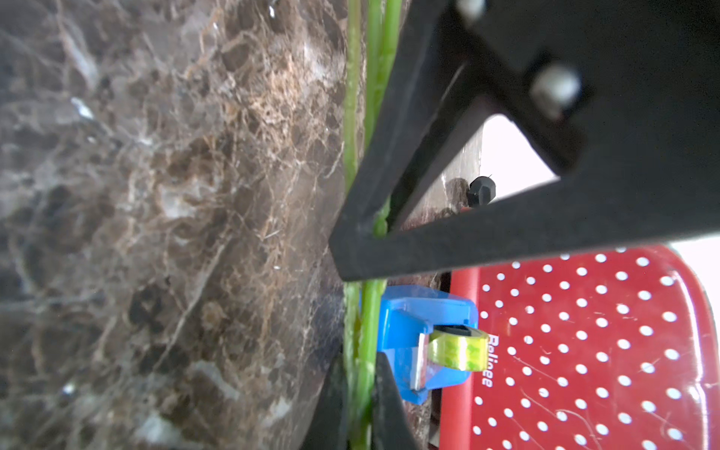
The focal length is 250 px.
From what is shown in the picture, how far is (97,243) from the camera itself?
6.3 cm

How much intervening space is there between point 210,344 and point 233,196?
0.157ft

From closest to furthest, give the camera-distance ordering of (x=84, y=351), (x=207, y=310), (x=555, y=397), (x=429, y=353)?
(x=84, y=351) < (x=207, y=310) < (x=429, y=353) < (x=555, y=397)

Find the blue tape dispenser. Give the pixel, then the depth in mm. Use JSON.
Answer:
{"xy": [412, 335], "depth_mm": 128}

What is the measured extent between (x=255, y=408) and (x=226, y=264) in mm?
56

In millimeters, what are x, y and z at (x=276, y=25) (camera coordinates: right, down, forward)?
(-34, -76, 103)

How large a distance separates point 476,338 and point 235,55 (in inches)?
7.32

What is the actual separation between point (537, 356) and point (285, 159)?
0.819ft

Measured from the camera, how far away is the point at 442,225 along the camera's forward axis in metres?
0.052

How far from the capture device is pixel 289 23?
0.108 meters

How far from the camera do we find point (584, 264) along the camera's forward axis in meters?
0.211

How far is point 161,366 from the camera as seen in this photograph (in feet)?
0.243

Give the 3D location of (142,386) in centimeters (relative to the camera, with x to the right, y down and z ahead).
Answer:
(-6.1, 4.3, 7.1)

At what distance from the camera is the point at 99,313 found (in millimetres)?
63

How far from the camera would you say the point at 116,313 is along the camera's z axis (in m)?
0.066

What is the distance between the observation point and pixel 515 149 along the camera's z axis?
45.6 cm

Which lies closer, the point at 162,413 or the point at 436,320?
the point at 162,413

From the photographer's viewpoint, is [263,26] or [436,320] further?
[436,320]
